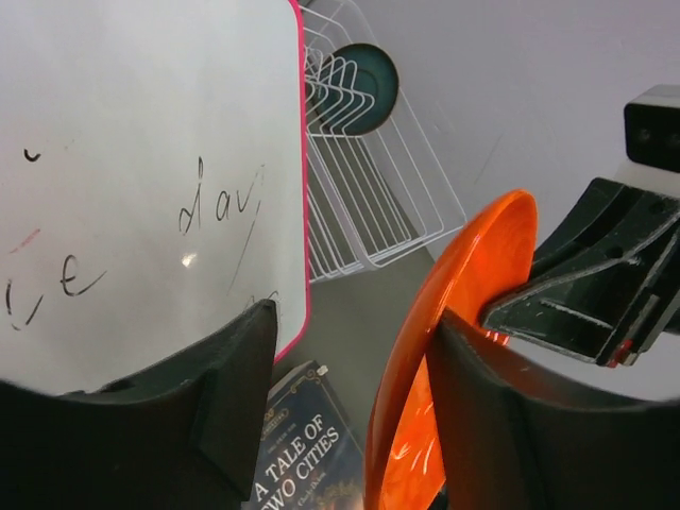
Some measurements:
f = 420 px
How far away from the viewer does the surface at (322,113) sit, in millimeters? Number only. 650
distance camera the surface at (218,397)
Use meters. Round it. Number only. 0.09
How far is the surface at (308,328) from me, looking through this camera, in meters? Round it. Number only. 0.46
